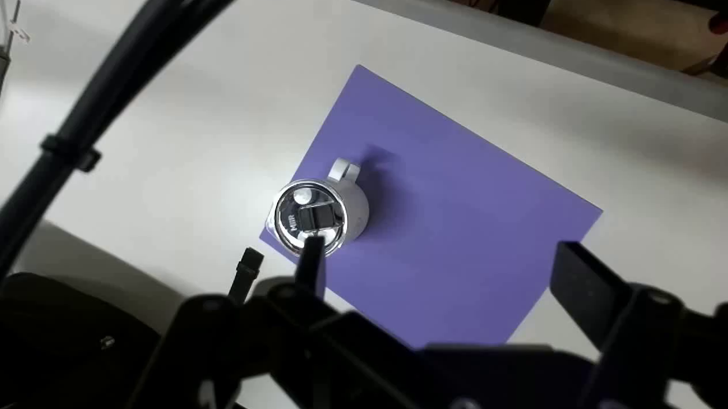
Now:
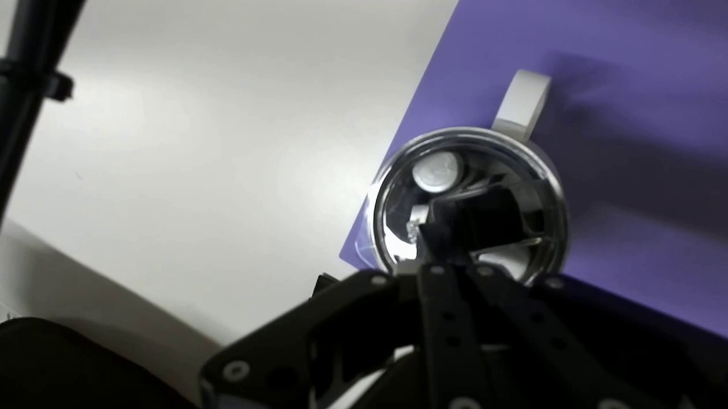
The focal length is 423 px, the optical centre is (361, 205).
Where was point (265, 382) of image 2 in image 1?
on the gripper
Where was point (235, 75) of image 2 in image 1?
[205, 128]
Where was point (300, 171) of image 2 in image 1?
[240, 188]
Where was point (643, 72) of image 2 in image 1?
[404, 158]
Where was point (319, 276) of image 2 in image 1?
[246, 248]
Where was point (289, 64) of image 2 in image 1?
[239, 128]
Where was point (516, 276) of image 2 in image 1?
[330, 240]
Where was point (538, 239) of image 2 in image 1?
[336, 224]
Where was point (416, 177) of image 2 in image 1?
[294, 197]
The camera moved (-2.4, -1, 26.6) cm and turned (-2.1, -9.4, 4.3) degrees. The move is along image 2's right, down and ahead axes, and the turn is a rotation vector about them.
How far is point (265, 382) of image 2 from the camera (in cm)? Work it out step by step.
Same point in image 1: it moves with the camera, so can't triangulate
Depth by eye ~ 8.5 cm
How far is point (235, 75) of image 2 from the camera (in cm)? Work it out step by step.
Same point in image 1: (205, 128)
Lens distortion: small
Without the rotation = (205, 128) rotated by (2.1, 9.4, -4.3) degrees = (274, 125)
Disparity in y = 125 - 75 = 50 px
Pixels from centre = 125 - 205 = -80 px
Depth = (focal length * move down - pixels from centre * move ahead) / disparity = (423 * (-1) - (-80) * 26.6) / 50 = (-423 - (-2128)) / 50 = 1705 / 50 = 34.1 cm
